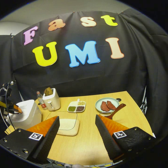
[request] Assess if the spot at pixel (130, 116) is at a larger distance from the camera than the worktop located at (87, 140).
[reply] yes
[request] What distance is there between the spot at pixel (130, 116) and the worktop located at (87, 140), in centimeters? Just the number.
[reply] 33.8
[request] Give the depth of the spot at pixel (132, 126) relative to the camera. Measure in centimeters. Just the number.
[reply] 31.7
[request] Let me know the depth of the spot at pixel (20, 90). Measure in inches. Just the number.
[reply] 34.5
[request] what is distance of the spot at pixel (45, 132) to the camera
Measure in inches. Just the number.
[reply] 2.9
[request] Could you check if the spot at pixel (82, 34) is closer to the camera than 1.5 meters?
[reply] yes
